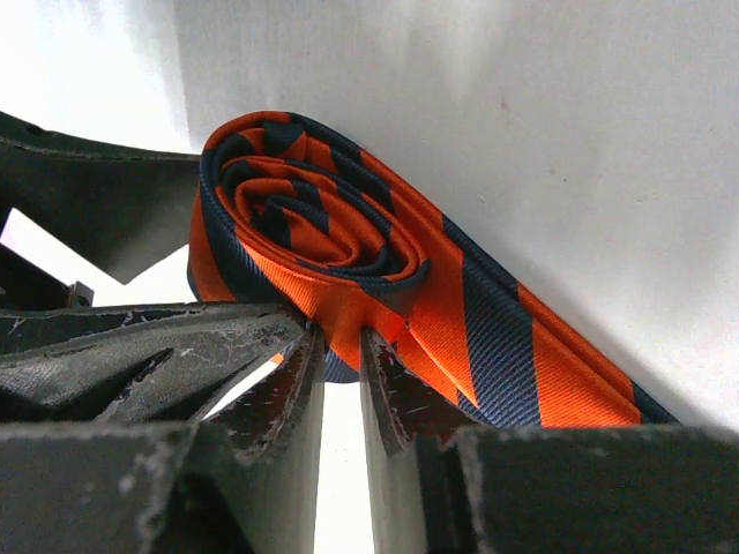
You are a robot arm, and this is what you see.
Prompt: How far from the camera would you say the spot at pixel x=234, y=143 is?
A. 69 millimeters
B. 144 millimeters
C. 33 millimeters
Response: B. 144 millimeters

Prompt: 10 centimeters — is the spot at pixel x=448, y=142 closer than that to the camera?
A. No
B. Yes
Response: A. No

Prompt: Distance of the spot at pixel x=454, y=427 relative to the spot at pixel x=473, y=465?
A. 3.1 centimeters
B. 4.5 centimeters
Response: B. 4.5 centimeters

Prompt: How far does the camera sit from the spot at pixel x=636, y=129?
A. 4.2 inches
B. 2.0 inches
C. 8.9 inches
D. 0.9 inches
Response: A. 4.2 inches

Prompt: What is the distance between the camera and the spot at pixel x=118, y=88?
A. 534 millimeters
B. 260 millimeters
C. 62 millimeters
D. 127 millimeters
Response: B. 260 millimeters

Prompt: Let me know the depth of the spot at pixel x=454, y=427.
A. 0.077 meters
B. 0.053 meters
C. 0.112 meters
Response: A. 0.077 meters

